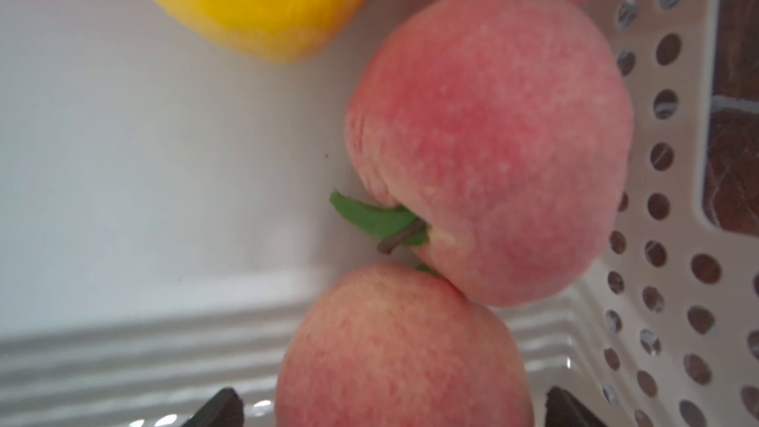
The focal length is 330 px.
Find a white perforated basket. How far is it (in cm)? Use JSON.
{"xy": [126, 302], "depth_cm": 12.6}
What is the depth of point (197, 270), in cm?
12.8
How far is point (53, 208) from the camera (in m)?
0.118
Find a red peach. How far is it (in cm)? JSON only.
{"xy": [488, 118], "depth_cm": 6.7}
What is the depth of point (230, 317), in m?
0.132
